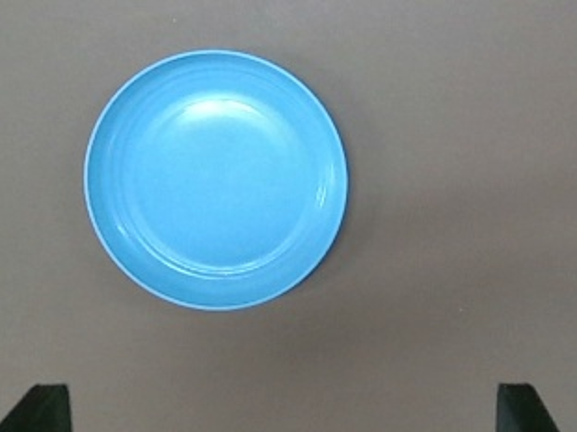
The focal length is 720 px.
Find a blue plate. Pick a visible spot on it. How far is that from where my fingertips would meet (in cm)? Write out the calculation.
Where the fingertips would meet: at (286, 400), depth ~ 16.4 cm
Blue plate: at (216, 161), depth ~ 56.0 cm
Forward = object depth - fingertip depth = 56.0 - 16.4 = 39.6 cm
Right of the fingertips ~ -7.9 cm
Down from the fingertips ~ -3.6 cm
Distance = sqrt(forward**2 + right**2 + down**2) = sqrt(39.6**2 + (-7.9)**2 + (-3.6)**2) = 40.5 cm
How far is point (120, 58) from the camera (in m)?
0.561
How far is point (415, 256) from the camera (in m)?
0.571
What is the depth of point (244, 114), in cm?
55.7
